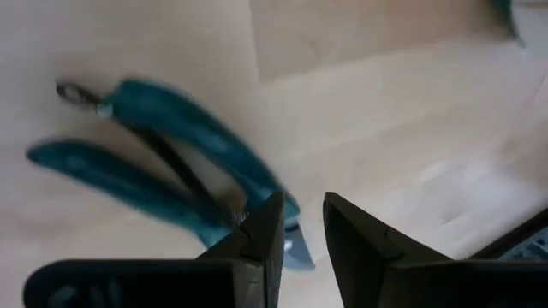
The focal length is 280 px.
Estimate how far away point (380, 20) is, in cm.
14.6
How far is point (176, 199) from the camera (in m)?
0.121
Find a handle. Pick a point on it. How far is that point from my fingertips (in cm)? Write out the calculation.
Where the fingertips would meet: pixel (302, 201), depth ≈ 10.9 cm
Handle: pixel (74, 157), depth ≈ 9.5 cm
Ahead = object depth - fingertip depth = 9.5 - 10.9 = -1.4 cm
Right of the fingertips ≈ -8.1 cm
Down from the fingertips ≈ -1.8 cm
Straight-line distance = √(ahead² + right² + down²) = √((-1.4)² + (-8.1)² + (-1.8)²) = 8.4 cm
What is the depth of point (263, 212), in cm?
8.3
